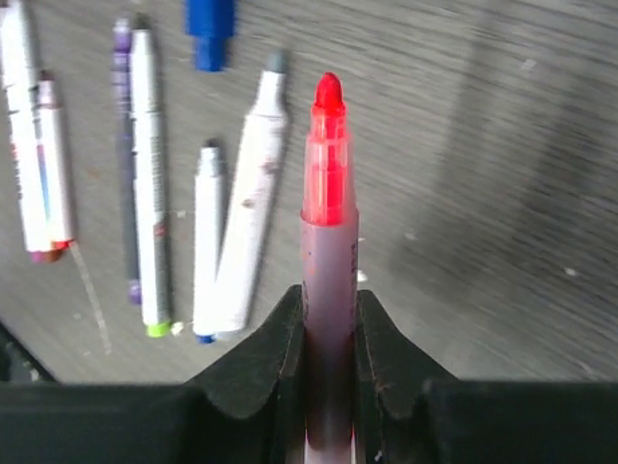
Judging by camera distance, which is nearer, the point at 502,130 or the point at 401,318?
the point at 502,130

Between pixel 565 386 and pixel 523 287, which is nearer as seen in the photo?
pixel 565 386

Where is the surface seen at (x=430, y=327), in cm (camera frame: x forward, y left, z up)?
(15.6, -3.7, -2.9)

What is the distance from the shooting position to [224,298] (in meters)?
0.20

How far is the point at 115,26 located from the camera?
8.32 inches

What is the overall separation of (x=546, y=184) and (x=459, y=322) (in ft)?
0.16

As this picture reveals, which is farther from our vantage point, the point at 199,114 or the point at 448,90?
the point at 199,114

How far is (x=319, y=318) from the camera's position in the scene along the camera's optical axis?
0.11 m

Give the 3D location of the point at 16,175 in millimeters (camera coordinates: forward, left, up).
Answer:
(302, 163, 32)

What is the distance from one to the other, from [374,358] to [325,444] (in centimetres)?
3.5

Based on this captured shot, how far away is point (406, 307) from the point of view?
0.16 meters

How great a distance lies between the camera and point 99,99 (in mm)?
231

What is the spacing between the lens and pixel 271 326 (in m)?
0.11

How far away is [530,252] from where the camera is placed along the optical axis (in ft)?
0.43

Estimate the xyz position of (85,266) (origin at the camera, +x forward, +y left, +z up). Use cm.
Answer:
(28.1, 11.7, -1.8)

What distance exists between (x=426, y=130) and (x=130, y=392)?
12.0 cm

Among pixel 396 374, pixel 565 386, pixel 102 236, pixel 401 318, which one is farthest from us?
pixel 102 236

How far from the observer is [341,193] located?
0.10 meters

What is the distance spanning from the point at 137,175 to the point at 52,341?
17.5 centimetres

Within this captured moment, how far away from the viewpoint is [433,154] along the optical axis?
0.463 ft

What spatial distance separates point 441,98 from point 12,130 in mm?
225

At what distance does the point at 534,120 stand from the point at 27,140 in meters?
0.24

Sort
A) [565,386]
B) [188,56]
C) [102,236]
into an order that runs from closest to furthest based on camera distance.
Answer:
[565,386] → [188,56] → [102,236]
